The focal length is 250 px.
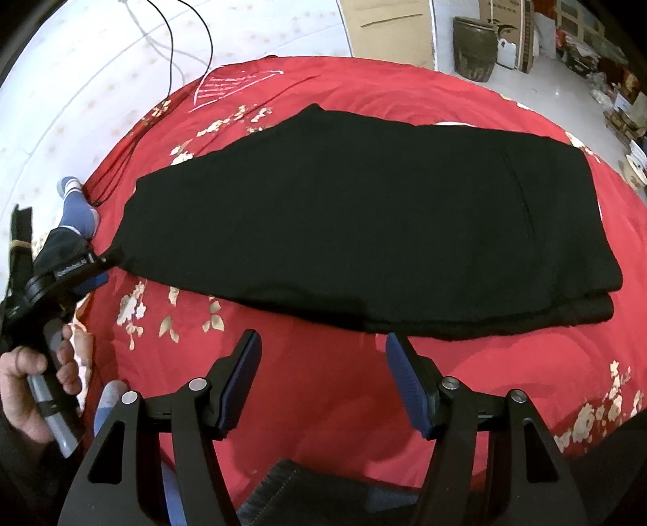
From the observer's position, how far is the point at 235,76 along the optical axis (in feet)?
1.42

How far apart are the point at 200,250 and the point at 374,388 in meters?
0.20

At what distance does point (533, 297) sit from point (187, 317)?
282 millimetres

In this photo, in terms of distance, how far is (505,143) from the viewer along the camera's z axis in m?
0.17

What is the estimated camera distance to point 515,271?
0.13 meters

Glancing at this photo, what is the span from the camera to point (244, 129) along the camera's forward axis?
30.1cm

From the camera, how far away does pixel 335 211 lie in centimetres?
19.3

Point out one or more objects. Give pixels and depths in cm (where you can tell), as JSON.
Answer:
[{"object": "red flowered bedspread", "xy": [332, 389], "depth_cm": 15.2}, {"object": "jar", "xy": [473, 49]}]

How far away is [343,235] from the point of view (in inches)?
7.23

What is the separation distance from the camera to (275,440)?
0.475 feet

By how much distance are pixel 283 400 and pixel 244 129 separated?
338 millimetres

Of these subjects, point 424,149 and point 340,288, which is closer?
point 340,288

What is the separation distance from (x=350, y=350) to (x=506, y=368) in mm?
111

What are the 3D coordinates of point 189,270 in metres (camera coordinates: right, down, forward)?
(-0.129, -0.002, 0.220)

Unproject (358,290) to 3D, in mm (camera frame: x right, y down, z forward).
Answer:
(25, 13, 165)

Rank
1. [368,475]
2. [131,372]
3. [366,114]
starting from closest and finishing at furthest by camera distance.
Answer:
[368,475], [131,372], [366,114]

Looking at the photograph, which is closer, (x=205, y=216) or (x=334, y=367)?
(x=334, y=367)

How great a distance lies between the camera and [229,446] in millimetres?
149
